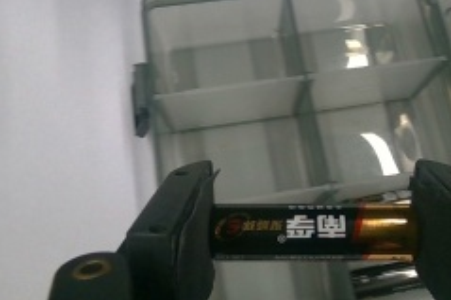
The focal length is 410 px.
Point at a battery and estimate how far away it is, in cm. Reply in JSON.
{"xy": [367, 231], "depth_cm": 8.4}
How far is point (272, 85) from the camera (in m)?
0.17
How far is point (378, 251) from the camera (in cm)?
8.4
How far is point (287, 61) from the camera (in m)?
0.22
